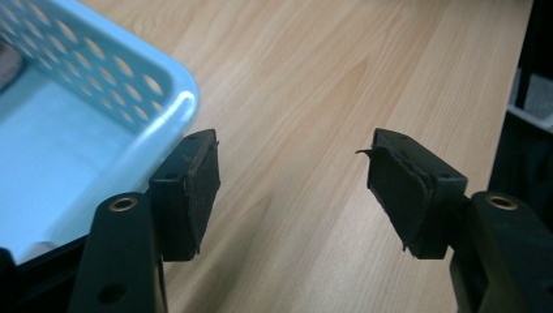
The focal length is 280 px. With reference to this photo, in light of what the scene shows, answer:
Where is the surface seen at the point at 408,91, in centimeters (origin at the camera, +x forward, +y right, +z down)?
(22.7, 10.6, -5.2)

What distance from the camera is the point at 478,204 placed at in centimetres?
6.8

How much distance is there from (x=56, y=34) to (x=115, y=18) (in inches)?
4.20

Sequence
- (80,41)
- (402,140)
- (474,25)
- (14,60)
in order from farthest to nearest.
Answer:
(474,25), (14,60), (80,41), (402,140)

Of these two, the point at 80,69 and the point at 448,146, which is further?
the point at 448,146

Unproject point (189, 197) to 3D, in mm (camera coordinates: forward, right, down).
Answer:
(73, -23, 11)

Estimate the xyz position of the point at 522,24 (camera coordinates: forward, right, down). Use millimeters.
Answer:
(291, 254, -137)

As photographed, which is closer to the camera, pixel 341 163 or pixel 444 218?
pixel 444 218

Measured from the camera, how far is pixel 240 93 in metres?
0.20

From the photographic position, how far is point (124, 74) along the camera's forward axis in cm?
11.8

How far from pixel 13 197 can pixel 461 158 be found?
281 mm

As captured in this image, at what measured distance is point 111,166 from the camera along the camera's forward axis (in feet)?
0.27

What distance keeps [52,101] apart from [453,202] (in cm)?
21.6

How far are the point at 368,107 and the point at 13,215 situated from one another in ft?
0.74

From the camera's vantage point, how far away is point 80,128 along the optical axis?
0.17 meters

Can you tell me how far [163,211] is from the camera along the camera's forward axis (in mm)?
73

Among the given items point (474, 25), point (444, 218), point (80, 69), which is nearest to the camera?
point (444, 218)

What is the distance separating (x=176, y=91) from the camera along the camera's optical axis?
0.311ft

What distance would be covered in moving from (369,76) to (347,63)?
2.1 cm

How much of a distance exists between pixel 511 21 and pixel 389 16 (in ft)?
0.46

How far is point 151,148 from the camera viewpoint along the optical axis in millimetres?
85

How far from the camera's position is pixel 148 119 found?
0.14 metres

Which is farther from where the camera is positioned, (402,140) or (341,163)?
(341,163)
